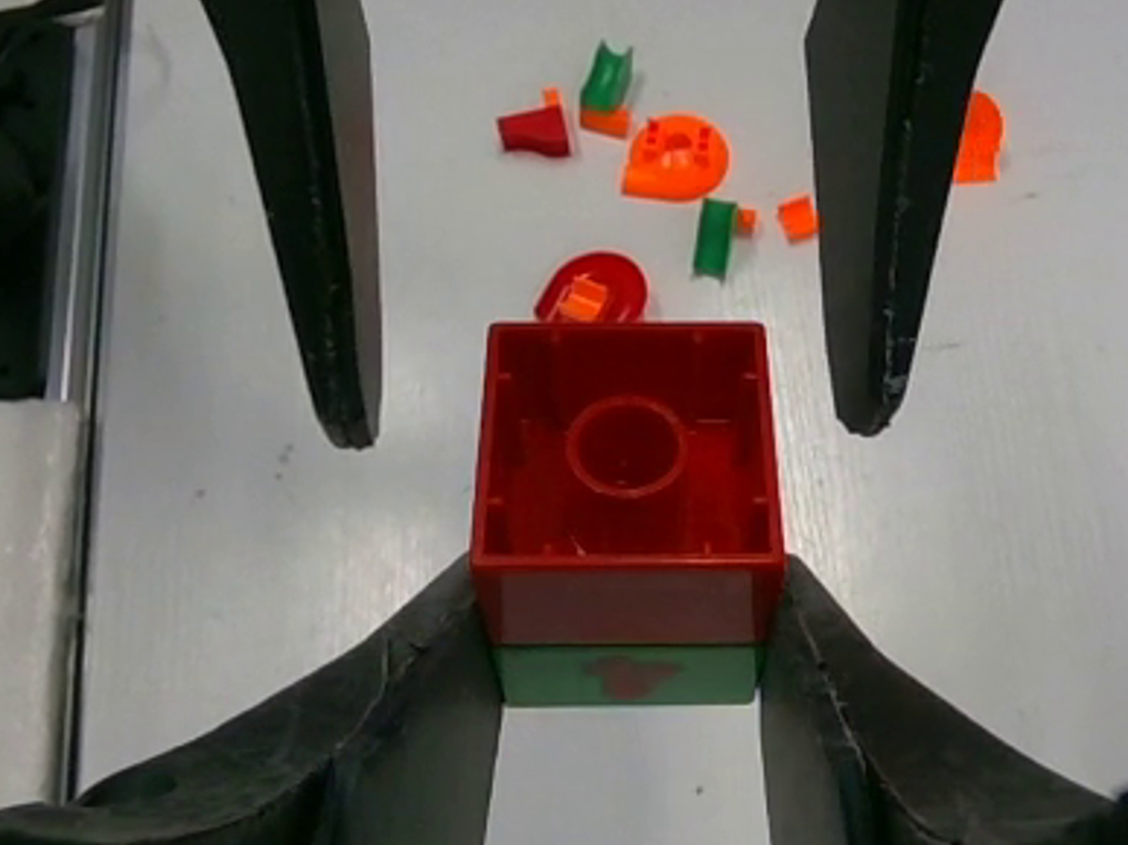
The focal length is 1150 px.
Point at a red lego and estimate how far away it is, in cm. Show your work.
Pixel: (628, 473)
Edges: (628, 324), (628, 642)
Size in the image = 642 - 324 = 318 px
True size ≈ 3.5 cm
Distance from the camera = focal length · true size / size in the image = 1150 · 3.5 / 318 = 12.7 cm
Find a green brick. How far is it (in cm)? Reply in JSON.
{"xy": [537, 674], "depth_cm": 13.4}
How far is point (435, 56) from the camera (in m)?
0.569
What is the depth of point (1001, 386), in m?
0.507
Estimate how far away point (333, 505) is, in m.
0.497
